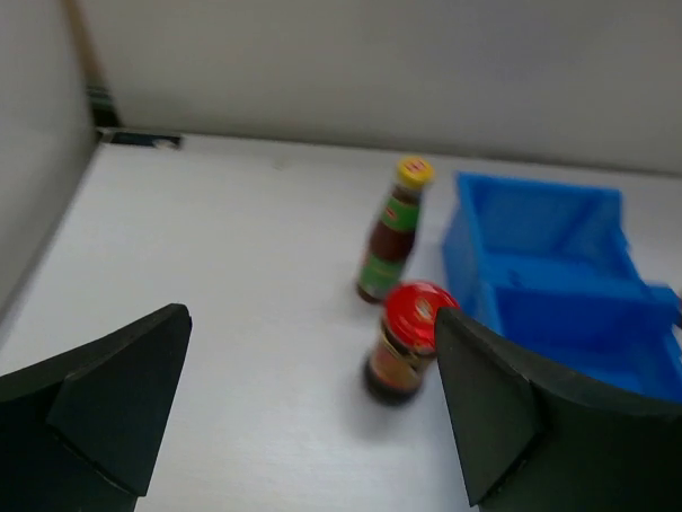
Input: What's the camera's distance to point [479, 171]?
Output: 0.713 m.
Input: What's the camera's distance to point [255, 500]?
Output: 0.383 m.
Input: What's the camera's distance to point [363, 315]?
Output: 0.518 m.
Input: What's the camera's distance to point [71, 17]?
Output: 0.582 m.
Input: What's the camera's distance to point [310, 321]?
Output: 0.503 m.
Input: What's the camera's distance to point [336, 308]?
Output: 0.519 m.
